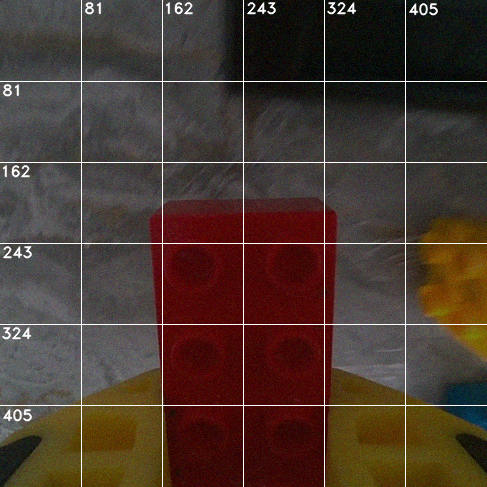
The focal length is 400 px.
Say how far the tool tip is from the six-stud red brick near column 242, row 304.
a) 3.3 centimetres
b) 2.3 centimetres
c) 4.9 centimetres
a
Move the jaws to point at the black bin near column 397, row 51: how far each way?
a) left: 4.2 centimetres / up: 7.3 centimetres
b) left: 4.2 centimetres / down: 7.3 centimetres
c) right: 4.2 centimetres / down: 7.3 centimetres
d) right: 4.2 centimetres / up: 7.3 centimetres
d
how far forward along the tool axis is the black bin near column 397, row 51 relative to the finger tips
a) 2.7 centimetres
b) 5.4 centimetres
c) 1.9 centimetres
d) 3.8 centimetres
b
